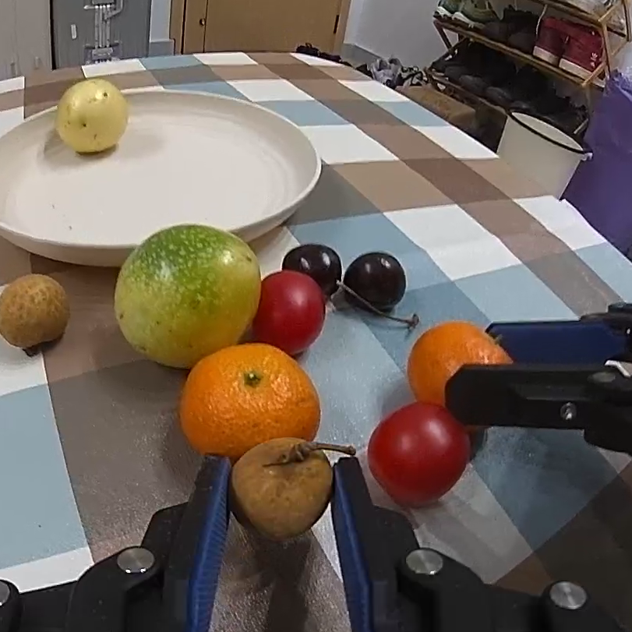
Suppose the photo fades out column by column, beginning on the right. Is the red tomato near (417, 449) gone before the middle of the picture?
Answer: yes
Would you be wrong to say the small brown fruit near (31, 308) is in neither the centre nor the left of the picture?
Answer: yes
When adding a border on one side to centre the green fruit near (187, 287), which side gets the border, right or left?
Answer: left
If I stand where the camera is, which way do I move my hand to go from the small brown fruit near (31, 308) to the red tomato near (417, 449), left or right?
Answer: right
